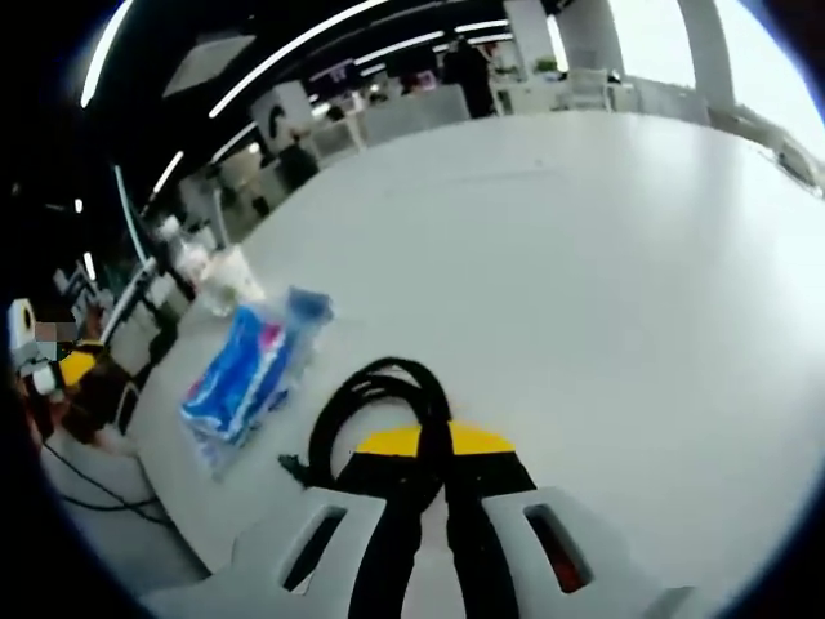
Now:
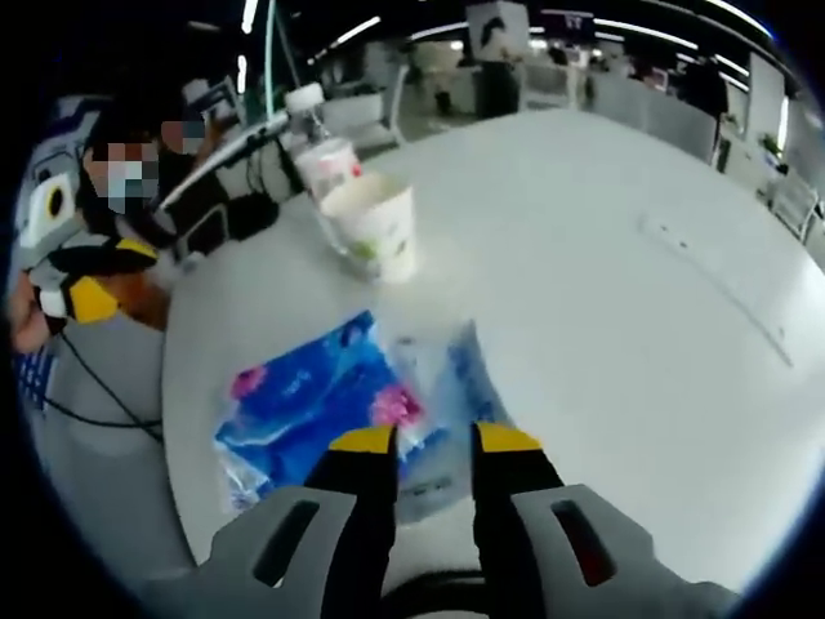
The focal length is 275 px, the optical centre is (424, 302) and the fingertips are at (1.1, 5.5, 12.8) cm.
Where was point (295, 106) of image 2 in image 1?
[167, 233]
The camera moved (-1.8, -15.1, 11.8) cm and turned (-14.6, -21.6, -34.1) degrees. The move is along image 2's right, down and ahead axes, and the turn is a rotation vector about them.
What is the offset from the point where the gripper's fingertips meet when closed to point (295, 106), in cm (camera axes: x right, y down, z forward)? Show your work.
In image 1: (167, 233)
Lens distortion: too large to triangulate
Estimated depth ≈ 16.0 cm
Right of the camera ≈ -10.3 cm
Down from the camera ≈ -15.8 cm
From the fingertips = (right, down, depth) - fingertips = (-10.3, -15.8, 16.0) - (1.1, 5.5, 12.8) = (-11.4, -21.3, 3.2) cm
Between the fingers? no
